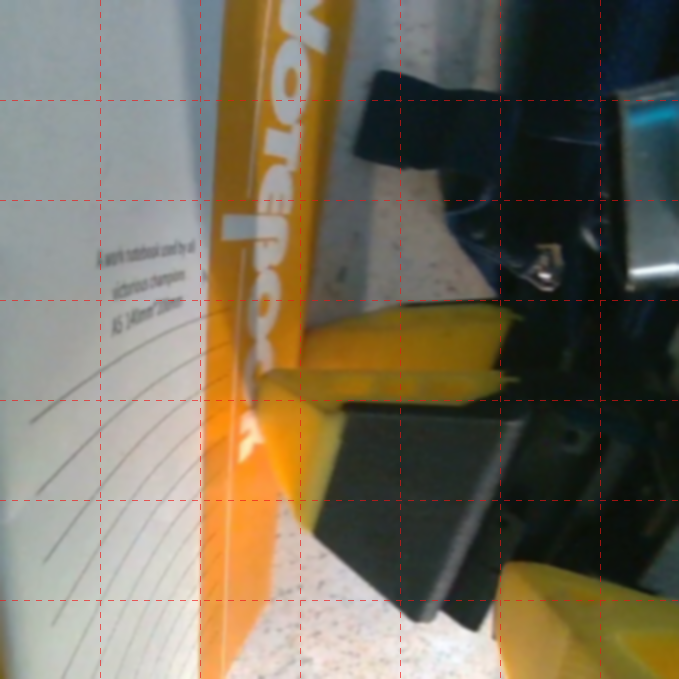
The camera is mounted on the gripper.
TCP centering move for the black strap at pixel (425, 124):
right: 0.035 metres, up: 0.057 metres
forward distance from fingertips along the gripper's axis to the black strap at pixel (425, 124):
0.120 metres
